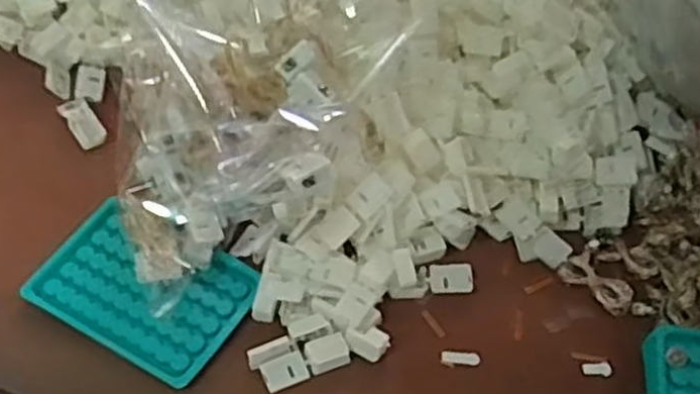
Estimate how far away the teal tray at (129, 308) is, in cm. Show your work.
Edge pixels: (65, 241), (229, 339)
Real span: about 12.4 cm
Span in pixels = sqrt((229 - 65)^2 + (339 - 241)^2) = 191 px
Focal length: about 790 px
Depth = focal length * real span / span in pixels = 790 * 12.4 / 191 = 51.3 cm
